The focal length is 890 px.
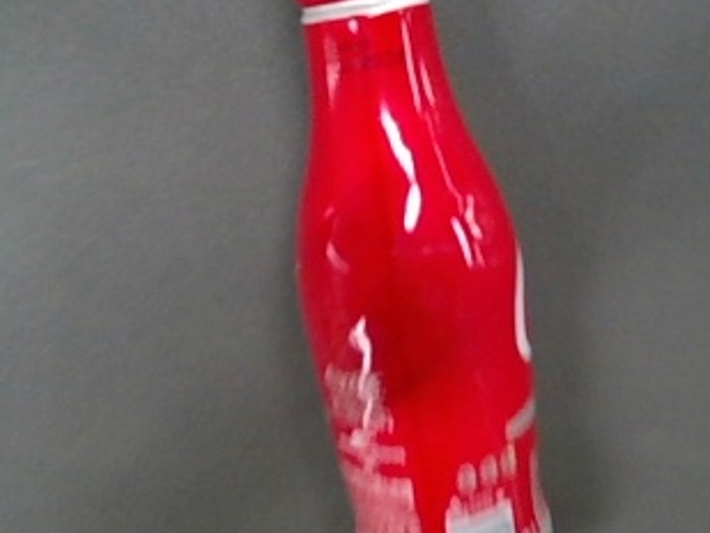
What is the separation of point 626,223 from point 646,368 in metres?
0.042

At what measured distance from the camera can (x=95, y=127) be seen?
21.6cm

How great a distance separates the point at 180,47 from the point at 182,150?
2.4cm

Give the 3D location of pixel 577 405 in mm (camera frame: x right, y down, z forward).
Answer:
(62, 39, 241)

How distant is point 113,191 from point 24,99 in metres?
0.029

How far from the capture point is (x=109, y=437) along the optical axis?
0.239m

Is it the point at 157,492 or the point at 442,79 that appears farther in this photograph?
the point at 157,492

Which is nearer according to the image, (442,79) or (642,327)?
(442,79)

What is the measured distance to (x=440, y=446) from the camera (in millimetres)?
187

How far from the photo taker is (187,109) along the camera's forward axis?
216 millimetres

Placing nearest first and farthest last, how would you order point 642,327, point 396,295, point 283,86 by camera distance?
point 396,295 < point 283,86 < point 642,327

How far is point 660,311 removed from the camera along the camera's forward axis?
0.768ft

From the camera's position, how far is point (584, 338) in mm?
236

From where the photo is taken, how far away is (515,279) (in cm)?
19.2

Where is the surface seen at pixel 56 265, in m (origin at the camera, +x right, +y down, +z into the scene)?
(-0.074, 0.000, 0.225)

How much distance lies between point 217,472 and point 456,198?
0.110 m

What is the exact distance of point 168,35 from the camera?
0.692 ft

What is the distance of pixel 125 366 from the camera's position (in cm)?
23.3

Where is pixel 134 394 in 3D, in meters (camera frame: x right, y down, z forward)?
(-0.058, 0.034, 0.236)

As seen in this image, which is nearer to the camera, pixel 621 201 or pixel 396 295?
pixel 396 295

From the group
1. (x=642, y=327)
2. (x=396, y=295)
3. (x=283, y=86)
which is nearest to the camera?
(x=396, y=295)

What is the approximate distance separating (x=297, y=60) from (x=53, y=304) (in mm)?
87

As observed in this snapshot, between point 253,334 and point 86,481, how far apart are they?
6.3cm
